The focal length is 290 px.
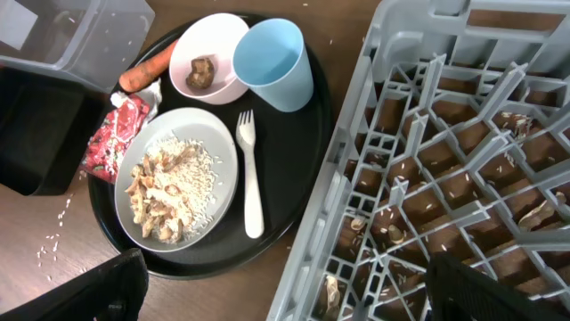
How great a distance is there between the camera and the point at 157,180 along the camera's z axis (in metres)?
0.370

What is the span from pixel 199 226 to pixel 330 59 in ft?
0.868

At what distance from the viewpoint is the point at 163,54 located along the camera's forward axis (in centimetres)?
43.4

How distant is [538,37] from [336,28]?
21.1cm

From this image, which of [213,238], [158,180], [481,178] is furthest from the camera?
[158,180]

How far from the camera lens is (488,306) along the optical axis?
0.217 feet

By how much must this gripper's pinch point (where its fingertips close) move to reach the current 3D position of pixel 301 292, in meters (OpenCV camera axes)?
(0.016, 0.075, 0.145)

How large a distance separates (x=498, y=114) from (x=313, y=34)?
0.234 metres

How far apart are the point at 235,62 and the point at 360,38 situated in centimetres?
16.6

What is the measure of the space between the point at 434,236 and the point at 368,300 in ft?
0.281

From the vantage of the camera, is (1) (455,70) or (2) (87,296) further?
(1) (455,70)

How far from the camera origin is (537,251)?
225mm

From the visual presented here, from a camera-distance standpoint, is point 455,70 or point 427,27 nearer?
point 427,27

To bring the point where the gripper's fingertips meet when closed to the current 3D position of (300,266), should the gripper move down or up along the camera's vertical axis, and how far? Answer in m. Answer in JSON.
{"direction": "down", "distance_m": 0.044}

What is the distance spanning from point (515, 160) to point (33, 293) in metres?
0.622

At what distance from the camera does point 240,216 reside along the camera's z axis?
0.340 metres

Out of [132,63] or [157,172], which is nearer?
[157,172]

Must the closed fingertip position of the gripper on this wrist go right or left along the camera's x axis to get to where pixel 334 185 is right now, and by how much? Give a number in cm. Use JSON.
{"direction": "right", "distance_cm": 4.5}

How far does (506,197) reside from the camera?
0.243 m

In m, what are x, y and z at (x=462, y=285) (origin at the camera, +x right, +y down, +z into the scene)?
(0.047, 0.033, 0.075)

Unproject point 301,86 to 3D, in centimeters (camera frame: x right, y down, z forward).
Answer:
(2.0, -7.9, 31.3)

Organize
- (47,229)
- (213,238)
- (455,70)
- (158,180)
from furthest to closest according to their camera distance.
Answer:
1. (47,229)
2. (158,180)
3. (213,238)
4. (455,70)

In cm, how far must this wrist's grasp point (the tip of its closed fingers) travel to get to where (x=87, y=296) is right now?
5.3

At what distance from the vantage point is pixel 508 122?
27.5cm

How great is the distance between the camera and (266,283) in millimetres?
309

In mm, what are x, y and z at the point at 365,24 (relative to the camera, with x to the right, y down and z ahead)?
(105, -172, 365)

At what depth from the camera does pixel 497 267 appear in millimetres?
249
